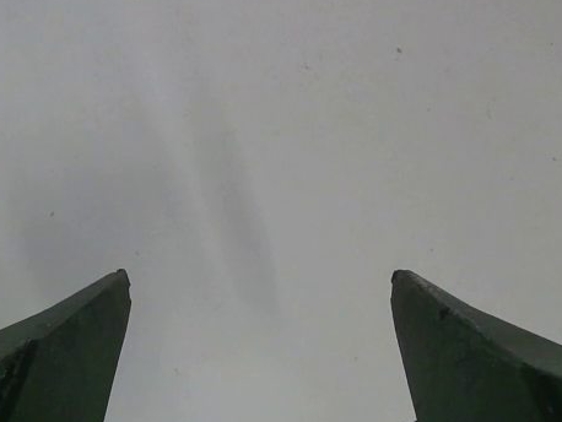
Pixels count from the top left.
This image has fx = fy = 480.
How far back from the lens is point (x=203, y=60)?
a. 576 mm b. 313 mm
b.

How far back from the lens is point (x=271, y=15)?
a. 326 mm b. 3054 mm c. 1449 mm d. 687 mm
a.

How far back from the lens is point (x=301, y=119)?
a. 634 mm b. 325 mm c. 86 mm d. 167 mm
b.

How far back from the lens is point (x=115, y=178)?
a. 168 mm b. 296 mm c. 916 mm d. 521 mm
b.

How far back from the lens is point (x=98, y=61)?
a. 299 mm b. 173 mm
a.

